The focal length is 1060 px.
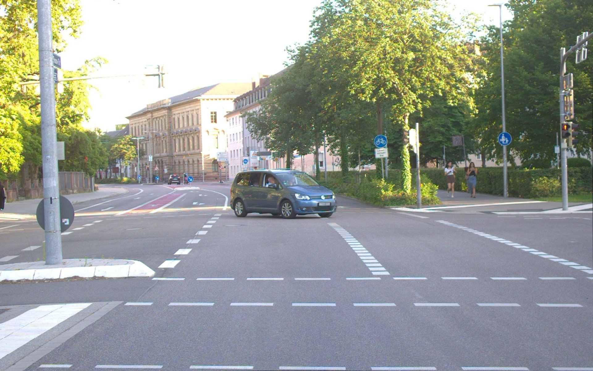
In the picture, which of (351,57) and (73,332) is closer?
(73,332)

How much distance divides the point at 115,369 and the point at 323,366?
63.9 inches

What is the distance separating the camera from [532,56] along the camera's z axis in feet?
154

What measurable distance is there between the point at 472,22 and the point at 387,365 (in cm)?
3514

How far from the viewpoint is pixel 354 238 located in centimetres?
2362

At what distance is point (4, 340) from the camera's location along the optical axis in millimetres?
9643

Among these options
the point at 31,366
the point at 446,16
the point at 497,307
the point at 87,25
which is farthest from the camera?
the point at 446,16

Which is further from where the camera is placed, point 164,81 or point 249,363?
point 164,81

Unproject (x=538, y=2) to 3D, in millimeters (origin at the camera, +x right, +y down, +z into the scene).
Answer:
(12834, -9348, 55764)

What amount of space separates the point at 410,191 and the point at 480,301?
1246 inches

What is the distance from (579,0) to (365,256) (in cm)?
3177

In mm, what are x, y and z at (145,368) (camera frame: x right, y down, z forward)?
(-1154, 1430, 8171)

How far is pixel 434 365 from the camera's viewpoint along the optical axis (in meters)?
8.36

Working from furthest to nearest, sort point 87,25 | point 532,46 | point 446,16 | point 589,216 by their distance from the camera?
point 532,46
point 446,16
point 87,25
point 589,216

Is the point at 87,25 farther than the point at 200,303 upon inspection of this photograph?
Yes

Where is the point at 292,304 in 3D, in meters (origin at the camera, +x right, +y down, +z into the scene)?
(-0.03, 1.42, 12.31)

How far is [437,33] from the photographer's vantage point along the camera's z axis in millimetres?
43019

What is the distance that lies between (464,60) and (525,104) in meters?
5.45

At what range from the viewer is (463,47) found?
49.9m

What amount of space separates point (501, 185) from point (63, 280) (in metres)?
39.4

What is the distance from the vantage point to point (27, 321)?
35.6ft

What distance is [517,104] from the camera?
52.3 meters

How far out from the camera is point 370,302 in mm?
12492
